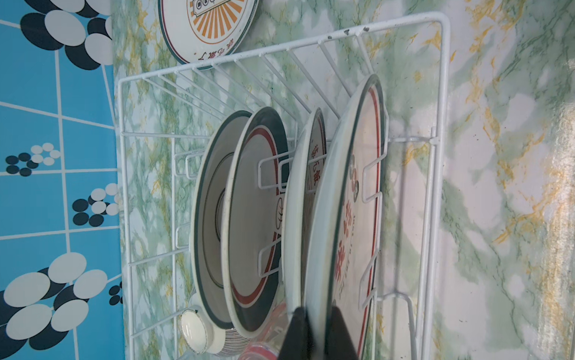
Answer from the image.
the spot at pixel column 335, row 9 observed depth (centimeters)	26.8
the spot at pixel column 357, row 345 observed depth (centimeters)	16.9
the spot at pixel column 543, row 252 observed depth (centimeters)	18.4
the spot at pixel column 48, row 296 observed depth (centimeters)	54.2
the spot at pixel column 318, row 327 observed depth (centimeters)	8.2
